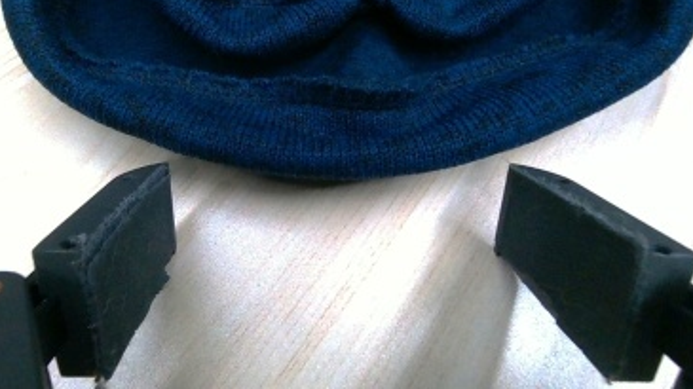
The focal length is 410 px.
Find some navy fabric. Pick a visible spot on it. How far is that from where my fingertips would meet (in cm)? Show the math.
Where the fingertips would meet: pixel (335, 188), depth ≈ 11.4 cm
Navy fabric: pixel (331, 55), depth ≈ 11.5 cm
Forward = object depth - fingertip depth = 11.5 - 11.4 = 0.1 cm
Right of the fingertips ≈ -0.1 cm
Down from the fingertips ≈ -3.7 cm
Total distance = √(forward² + right² + down²) = √(0.1² + (-0.1)² + (-3.7)²) = 3.7 cm
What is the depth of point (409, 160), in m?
0.096
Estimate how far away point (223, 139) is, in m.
0.098
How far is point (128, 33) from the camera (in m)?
0.124
